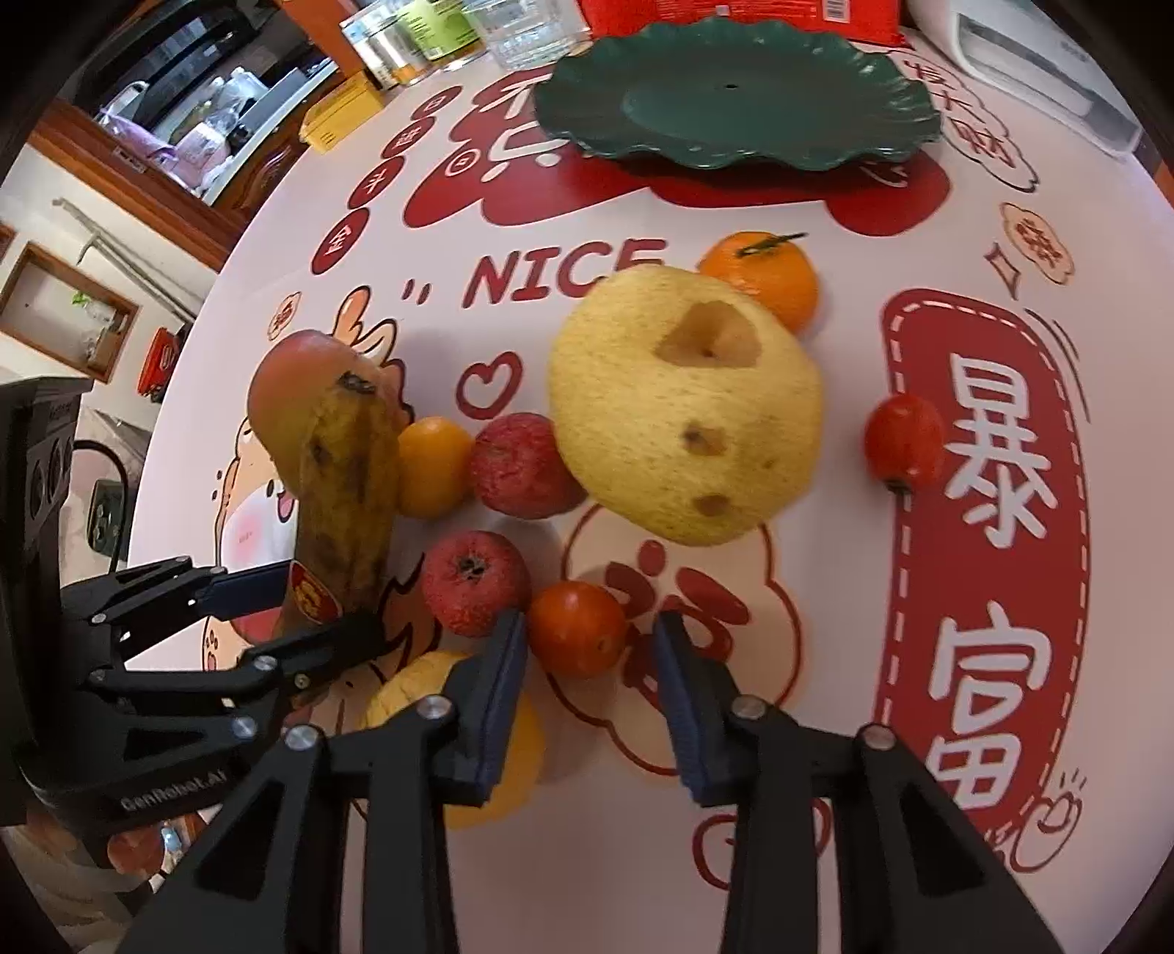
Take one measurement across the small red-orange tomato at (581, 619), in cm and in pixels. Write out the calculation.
Physical span ≈ 2.7 cm
Edge pixels: (581, 580), (581, 679)
Span in pixels = 679 - 580 = 99 px
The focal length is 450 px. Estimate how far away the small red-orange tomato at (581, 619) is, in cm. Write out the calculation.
Depth = focal length × physical span / span in pixels = 450 × 2.7 / 99 = 12.3 cm
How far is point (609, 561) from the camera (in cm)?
14.0
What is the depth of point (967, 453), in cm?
10.9
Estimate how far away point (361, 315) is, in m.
0.209
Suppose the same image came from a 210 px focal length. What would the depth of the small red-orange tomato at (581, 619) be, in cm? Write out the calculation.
Depth = focal length × physical span / span in pixels = 210 × 2.7 / 99 = 5.7 cm
